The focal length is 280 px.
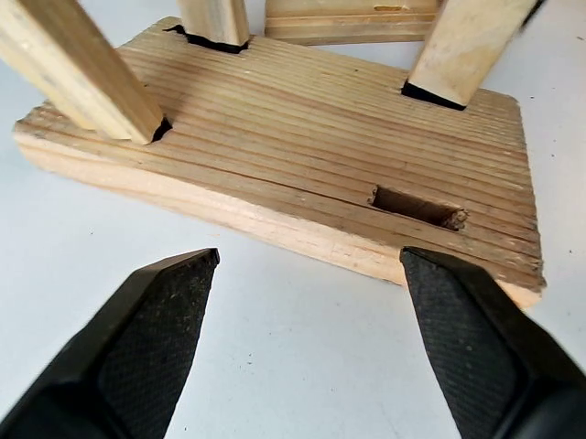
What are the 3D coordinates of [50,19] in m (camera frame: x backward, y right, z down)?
(-0.097, -0.090, -0.079)

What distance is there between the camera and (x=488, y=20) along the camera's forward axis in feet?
0.438

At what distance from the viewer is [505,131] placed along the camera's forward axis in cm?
16.4

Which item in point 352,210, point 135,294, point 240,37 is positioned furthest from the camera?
point 240,37

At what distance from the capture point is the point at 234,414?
104 mm

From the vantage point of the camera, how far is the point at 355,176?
0.137 metres

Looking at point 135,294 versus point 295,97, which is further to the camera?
point 295,97

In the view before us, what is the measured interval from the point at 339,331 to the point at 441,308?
0.059 metres

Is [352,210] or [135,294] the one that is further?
[352,210]

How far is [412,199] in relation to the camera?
0.134 m

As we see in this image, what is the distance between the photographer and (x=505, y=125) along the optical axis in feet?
0.548

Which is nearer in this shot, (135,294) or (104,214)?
(135,294)

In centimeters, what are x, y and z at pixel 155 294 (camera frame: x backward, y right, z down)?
(-6.3, -3.3, 1.3)

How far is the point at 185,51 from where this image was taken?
188 mm

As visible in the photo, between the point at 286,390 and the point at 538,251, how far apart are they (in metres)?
0.123

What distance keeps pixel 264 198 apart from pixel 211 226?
4.0cm

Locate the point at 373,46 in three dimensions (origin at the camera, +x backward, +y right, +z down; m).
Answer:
(-0.253, 0.066, -0.174)

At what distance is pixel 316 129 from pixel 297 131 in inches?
0.43

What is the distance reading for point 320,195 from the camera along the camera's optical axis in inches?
5.08

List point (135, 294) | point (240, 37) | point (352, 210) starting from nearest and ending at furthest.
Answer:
point (135, 294)
point (352, 210)
point (240, 37)

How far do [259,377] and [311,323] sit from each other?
30mm

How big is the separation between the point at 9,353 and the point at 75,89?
113 mm

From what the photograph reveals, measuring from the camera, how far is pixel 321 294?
13.1cm
